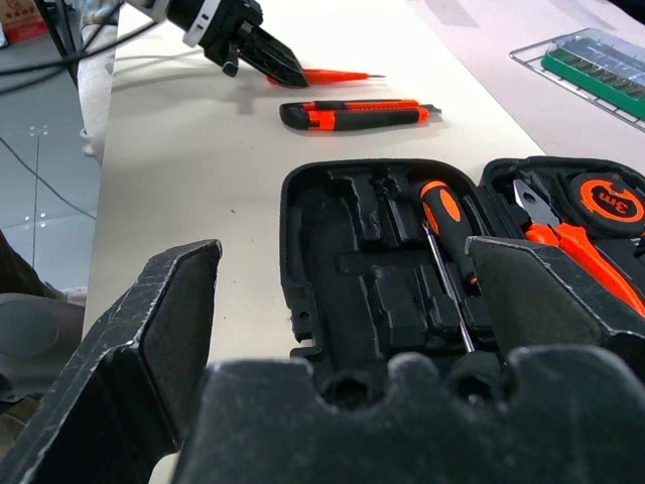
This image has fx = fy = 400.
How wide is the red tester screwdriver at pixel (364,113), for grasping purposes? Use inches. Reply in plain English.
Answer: The real-world width of the red tester screwdriver at pixel (364,113) is close to 1.0 in.
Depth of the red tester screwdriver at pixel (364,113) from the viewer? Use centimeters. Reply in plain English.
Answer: The red tester screwdriver at pixel (364,113) lies at roughly 35.6 cm from the camera.
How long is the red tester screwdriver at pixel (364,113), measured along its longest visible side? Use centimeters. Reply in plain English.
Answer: The longest visible dimension of the red tester screwdriver at pixel (364,113) is 14.2 cm.
